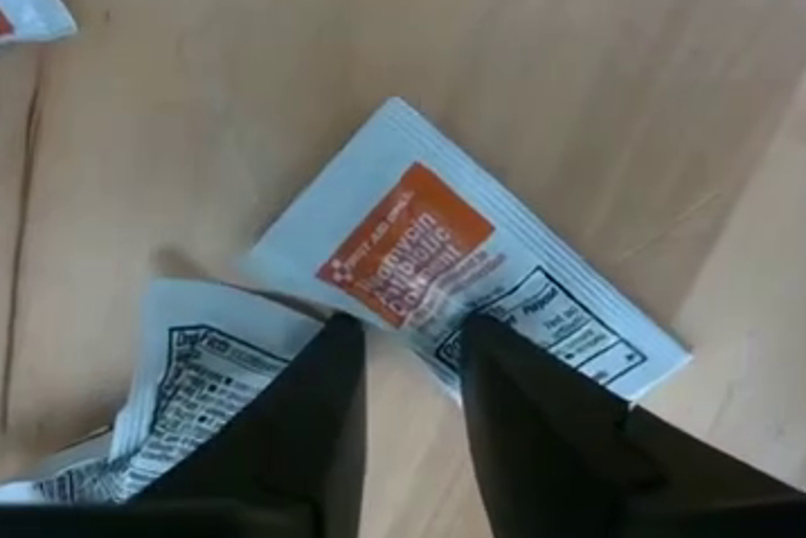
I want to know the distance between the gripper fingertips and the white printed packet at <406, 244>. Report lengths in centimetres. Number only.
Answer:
1.8
